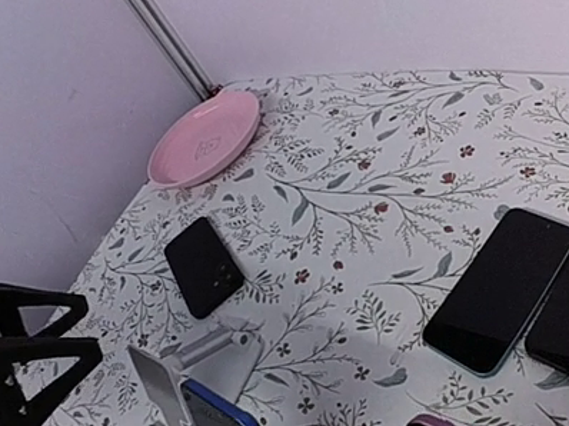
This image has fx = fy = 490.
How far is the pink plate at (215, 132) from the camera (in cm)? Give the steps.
Physical size: about 19.1 cm
Edge pixels: (160, 185), (250, 95)
Apparent size = sqrt((250 - 160)^2 + (185 - 95)^2) = 127 px
Depth = focal length * physical size / apparent size = 490 * 19.1 / 127 = 73.7 cm
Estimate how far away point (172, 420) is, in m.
0.401
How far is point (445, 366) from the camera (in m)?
0.364
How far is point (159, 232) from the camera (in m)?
0.637
